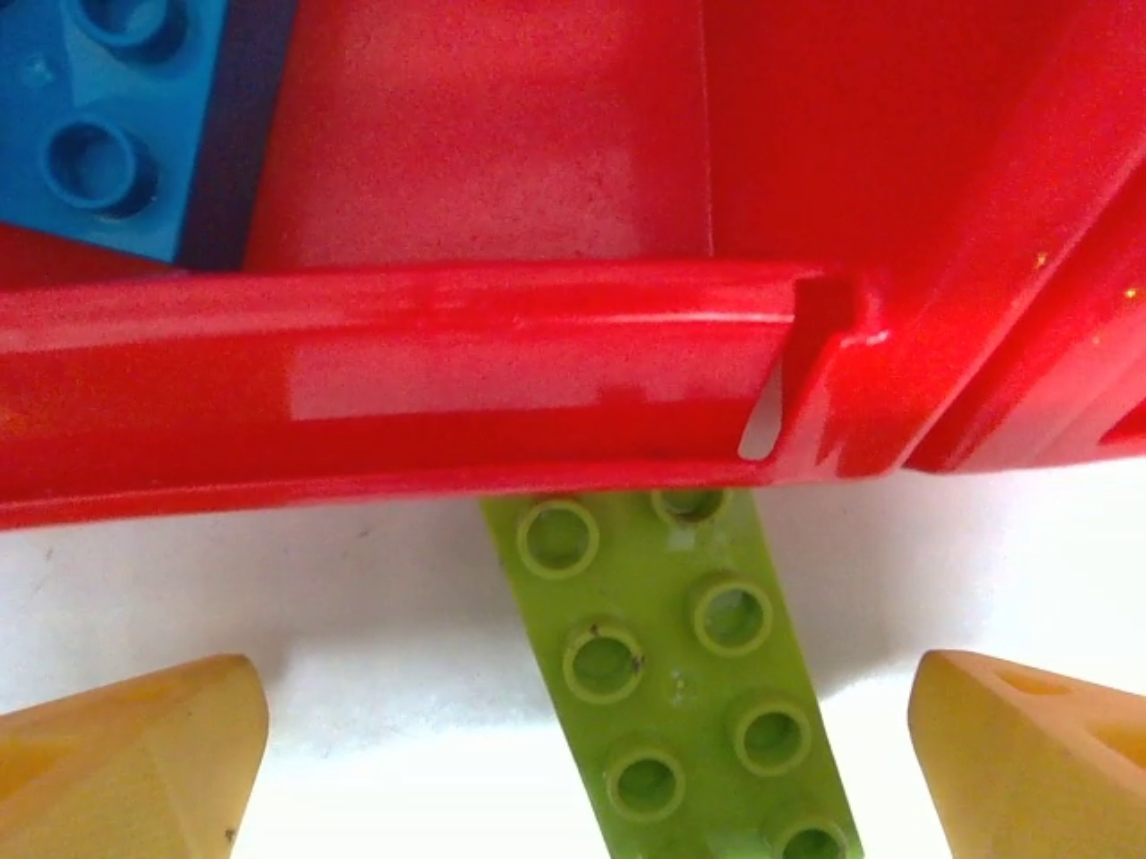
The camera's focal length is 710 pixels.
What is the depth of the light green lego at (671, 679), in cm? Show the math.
True size: about 3.1 cm
Endpoints: (559, 715), (796, 639)
Size in pixels = sqrt((796 - 559)^2 + (715 - 639)^2) = 249 px
Distance from the camera = focal length * true size / size in pixels = 710 * 3.1 / 249 = 8.8 cm
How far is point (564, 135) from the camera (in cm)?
9.4
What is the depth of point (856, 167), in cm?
5.9
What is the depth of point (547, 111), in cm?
9.4
